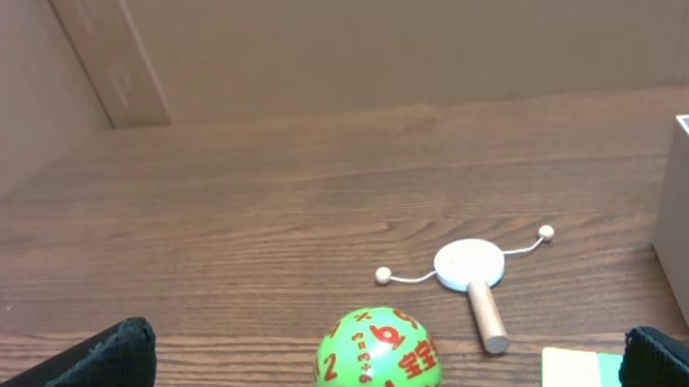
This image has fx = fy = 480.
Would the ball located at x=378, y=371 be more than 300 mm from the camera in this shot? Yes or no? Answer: No.
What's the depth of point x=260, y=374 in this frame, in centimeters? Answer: It's roughly 30.6 cm from the lens.
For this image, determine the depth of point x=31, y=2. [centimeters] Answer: That's 61.0 cm.
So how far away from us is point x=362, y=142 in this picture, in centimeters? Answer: Looks like 54.6 cm.
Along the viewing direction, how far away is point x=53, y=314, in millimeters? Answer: About 398 mm from the camera.
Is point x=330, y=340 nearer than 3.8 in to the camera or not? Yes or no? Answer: No.
